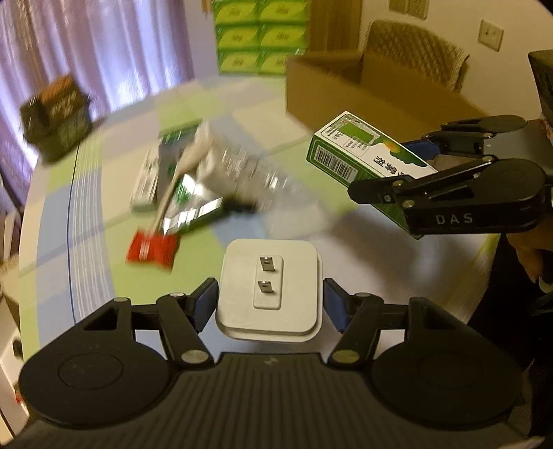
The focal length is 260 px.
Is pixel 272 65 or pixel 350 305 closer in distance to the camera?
pixel 350 305

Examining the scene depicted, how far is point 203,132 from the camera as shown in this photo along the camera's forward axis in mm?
357

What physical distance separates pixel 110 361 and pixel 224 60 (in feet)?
2.611

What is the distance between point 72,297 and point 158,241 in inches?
6.00

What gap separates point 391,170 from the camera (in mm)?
178

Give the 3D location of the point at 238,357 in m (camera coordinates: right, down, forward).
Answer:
(-0.009, 0.036, 0.061)

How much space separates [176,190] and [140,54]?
1.355 metres

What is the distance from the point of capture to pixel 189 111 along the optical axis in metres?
0.538

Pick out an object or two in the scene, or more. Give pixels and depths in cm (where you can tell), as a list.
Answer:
- red packet (152,248): 28.5 cm
- flat green packet (186,207): 31.4 cm
- cardboard box (346,83): 31.5 cm
- clear plastic bottle (238,166)
- white plug adapter (270,286): 13.1 cm

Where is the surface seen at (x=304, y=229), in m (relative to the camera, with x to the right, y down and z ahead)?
(0.041, 0.011, 0.320)

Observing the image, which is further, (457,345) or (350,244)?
(350,244)

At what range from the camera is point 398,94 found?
45.5cm

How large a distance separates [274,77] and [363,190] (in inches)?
24.30

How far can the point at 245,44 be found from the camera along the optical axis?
603 millimetres

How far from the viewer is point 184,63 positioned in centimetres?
129.4

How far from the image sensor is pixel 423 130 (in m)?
0.243

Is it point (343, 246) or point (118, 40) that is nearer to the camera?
point (343, 246)

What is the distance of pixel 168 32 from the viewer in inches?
43.15
